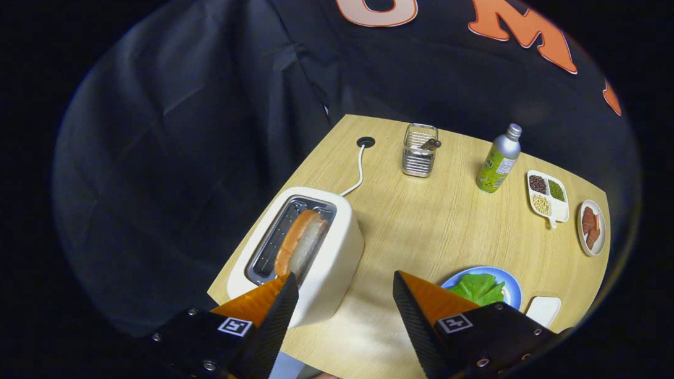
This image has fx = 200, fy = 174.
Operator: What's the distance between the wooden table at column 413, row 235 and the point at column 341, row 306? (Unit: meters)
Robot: About 0.217 m
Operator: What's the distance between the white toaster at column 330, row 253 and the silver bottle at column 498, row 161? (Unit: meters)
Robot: About 0.381 m
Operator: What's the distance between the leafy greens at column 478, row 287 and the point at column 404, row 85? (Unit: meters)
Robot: About 0.741 m
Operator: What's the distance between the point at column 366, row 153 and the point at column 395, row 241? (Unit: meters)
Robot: About 0.308 m
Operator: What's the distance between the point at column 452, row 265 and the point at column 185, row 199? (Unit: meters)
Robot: About 0.851 m
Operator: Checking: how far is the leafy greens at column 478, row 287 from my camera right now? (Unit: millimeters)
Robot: About 253 mm
